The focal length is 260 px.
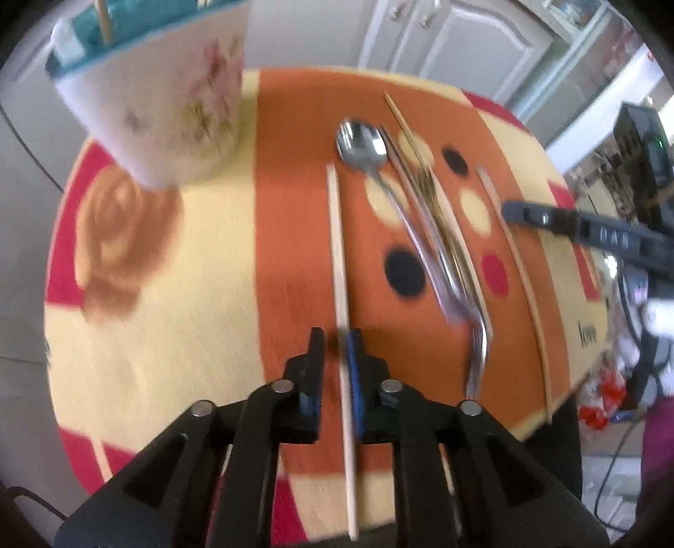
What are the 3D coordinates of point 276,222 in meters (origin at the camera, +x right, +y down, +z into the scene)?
(-0.033, -0.031, 0.146)

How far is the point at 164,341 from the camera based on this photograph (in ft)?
0.38

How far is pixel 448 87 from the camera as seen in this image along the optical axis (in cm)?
24.7

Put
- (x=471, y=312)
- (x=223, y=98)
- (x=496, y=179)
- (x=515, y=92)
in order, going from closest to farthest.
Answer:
(x=223, y=98) → (x=471, y=312) → (x=496, y=179) → (x=515, y=92)

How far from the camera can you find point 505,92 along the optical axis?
19.44 inches

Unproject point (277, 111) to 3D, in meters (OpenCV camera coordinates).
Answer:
(-0.045, -0.133, 0.177)

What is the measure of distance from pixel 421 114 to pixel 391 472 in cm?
28.9

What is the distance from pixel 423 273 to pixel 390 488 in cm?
13.3

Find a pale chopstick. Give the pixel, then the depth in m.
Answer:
(339, 253), 0.144 m

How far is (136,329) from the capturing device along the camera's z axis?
11.3cm

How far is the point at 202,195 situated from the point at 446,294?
6.43 inches

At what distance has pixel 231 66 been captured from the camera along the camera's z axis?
0.314 ft

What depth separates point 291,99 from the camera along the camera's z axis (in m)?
0.18

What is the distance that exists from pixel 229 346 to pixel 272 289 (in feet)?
0.12

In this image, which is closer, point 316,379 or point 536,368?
point 316,379

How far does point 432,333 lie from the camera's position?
0.14 meters

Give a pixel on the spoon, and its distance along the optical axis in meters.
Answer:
(361, 143), 0.154 meters

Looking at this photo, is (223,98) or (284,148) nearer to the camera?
(223,98)

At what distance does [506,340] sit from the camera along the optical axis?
0.494ft

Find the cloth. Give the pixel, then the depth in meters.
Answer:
(202,261), 0.132 meters
